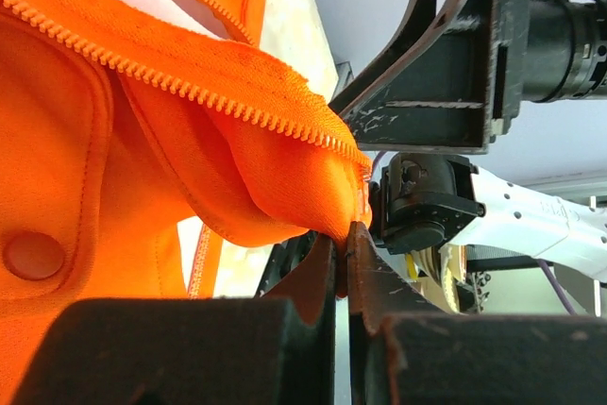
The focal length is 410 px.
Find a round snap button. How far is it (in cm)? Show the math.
Location: (33, 256)
Edge pixels: (26, 279), (41, 233)
Size in pixels = √((41 − 26)² + (279 − 233)²) = 48 px
True size ≈ 1.5 cm
Distance = focal length × true size / size in pixels = 410 × 1.5 / 48 = 12.8 cm
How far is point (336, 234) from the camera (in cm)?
12.8
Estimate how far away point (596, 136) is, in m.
0.683
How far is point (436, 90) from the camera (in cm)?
20.7
